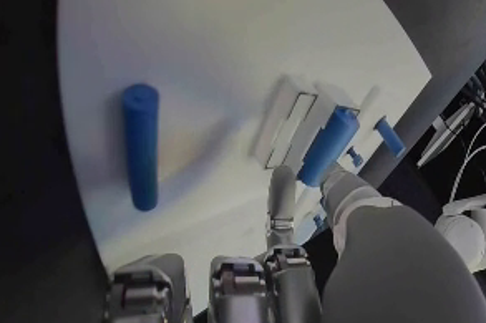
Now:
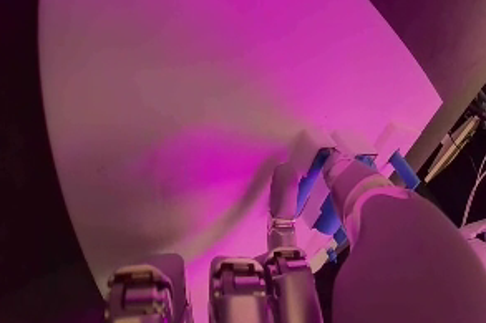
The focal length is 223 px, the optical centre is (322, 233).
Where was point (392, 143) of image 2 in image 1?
[378, 106]
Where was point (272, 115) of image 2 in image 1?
[262, 59]
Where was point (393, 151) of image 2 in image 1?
[380, 117]
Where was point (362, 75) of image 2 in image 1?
[347, 33]
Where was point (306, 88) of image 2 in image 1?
[293, 38]
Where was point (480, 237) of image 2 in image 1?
[466, 214]
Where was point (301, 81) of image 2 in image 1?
[289, 31]
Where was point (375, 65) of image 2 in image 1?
[360, 25]
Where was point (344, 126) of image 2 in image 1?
[330, 82]
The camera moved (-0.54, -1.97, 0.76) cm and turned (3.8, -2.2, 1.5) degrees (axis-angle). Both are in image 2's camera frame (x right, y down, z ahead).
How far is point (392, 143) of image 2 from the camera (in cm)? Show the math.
Same point in image 1: (378, 106)
Lens distortion: too large to triangulate
Depth by eye ≈ 22.7 cm
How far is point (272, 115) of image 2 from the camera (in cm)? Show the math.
Same point in image 1: (262, 59)
Lens distortion: too large to triangulate
Depth by eye ≈ 9.7 cm
